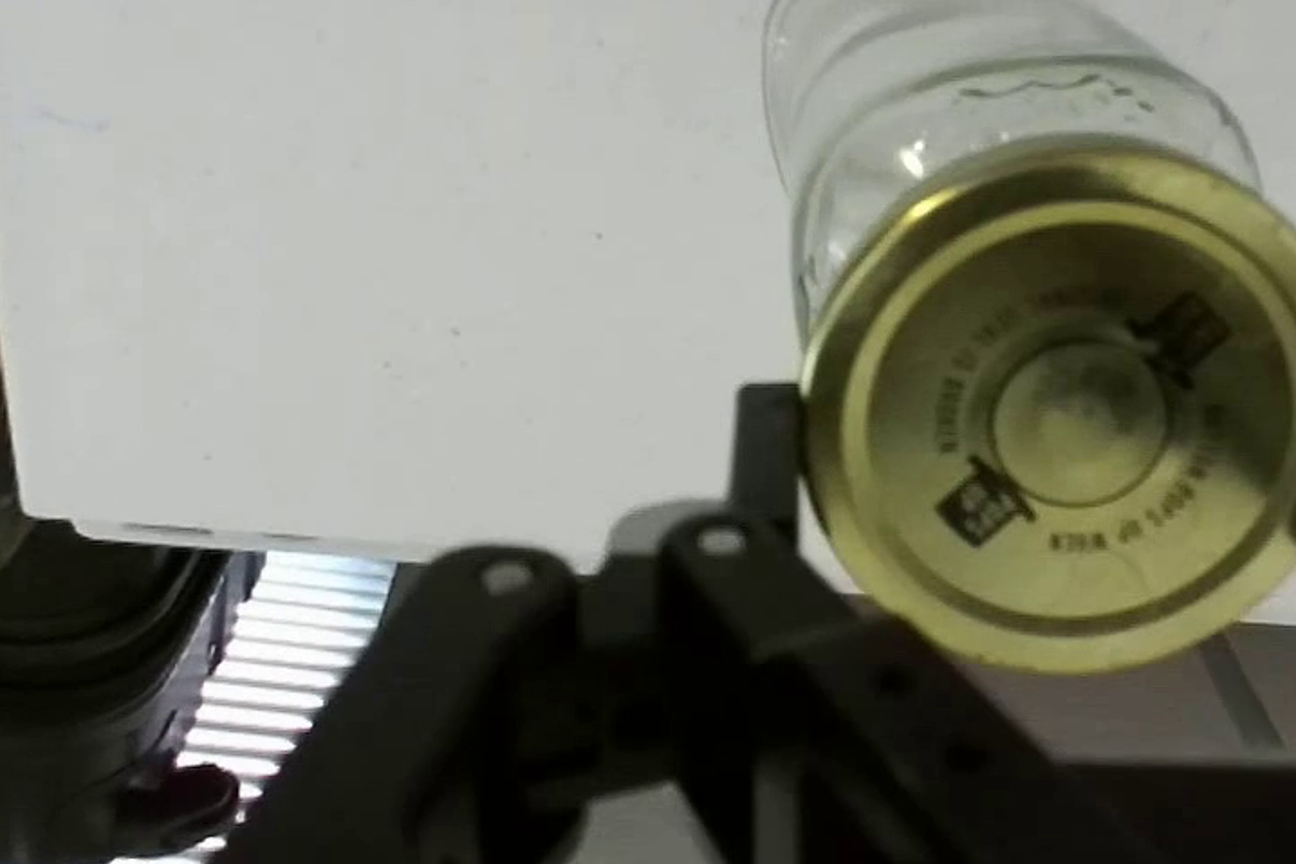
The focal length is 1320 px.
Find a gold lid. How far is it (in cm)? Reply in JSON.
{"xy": [1080, 354], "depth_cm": 15.6}
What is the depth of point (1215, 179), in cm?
15.2
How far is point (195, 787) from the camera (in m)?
0.769
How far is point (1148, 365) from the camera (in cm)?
15.6
